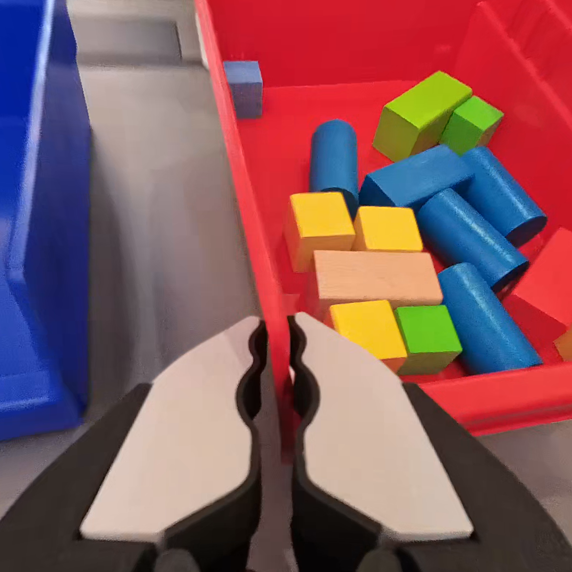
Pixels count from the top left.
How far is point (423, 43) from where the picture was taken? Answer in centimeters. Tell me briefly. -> Looking through the camera, point (423, 43) is about 32.5 cm away.
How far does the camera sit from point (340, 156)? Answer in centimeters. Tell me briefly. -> Point (340, 156) sits 24.7 cm from the camera.
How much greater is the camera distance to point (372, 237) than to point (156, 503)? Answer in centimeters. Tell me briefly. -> Taking point (156, 503) as the reference, point (372, 237) is farther away by 14.6 cm.
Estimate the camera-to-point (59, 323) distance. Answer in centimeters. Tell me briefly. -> In camera coordinates, point (59, 323) has a depth of 14.5 cm.
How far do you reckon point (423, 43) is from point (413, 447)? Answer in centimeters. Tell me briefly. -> The actual distance between point (423, 43) and point (413, 447) is close to 33.4 cm.
